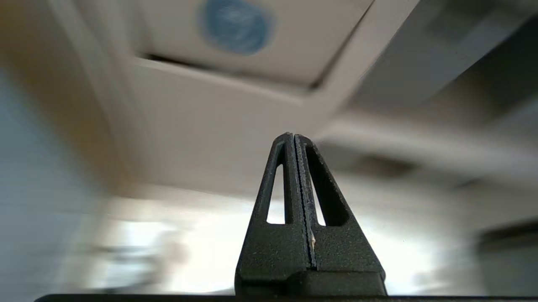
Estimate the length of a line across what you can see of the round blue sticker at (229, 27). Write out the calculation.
Actual size ~ 9.2 cm
Edges: (204, 27), (269, 27)
Size in the image = 269 - 204 = 65 px
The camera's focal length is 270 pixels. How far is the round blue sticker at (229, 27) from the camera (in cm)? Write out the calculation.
Distance = focal length * actual size / size in the image = 270 * 9.2 / 65 = 38.2 cm
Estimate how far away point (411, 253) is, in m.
0.895
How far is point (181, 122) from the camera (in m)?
0.602
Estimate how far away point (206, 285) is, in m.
0.759
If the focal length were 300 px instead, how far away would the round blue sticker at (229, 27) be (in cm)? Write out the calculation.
Distance = focal length * actual size / size in the image = 300 * 9.2 / 65 = 42.5 cm
